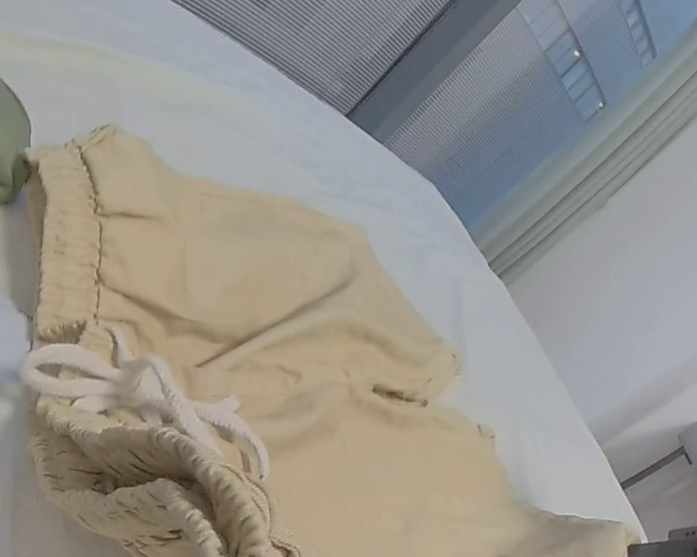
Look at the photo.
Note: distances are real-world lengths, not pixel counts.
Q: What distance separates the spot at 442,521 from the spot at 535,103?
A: 177.5 cm.
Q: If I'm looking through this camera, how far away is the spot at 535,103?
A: 173.5 cm.
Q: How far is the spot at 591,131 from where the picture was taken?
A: 175.8 cm.
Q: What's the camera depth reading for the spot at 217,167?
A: 44.1 cm.
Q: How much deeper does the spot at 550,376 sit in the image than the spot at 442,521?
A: 76.9 cm.
